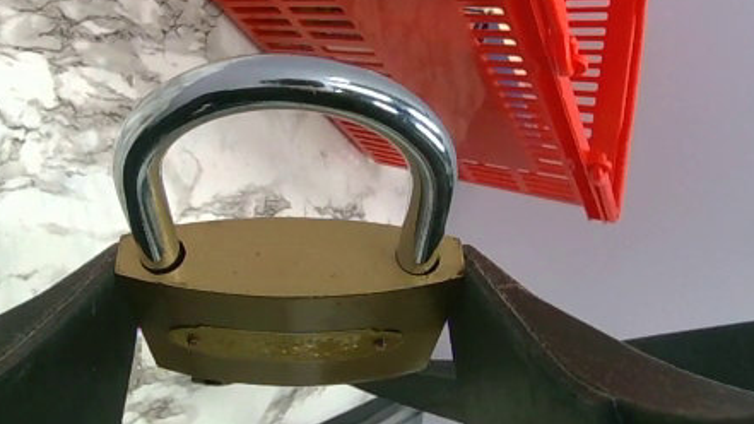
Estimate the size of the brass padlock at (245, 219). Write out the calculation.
True size ≈ 5.5 cm
Endpoints: (131, 222), (447, 216)
Size in pixels = √((447 - 131)² + (222 - 216)²) = 316 px
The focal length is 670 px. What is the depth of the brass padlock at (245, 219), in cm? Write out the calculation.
Depth = focal length × true size / size in pixels = 670 × 5.5 / 316 = 11.7 cm
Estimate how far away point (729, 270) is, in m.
0.695
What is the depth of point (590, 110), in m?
0.634
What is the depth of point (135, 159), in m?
0.103
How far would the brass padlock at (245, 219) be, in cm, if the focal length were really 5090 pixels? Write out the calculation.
Depth = focal length × true size / size in pixels = 5090 × 5.5 / 316 = 88.6 cm
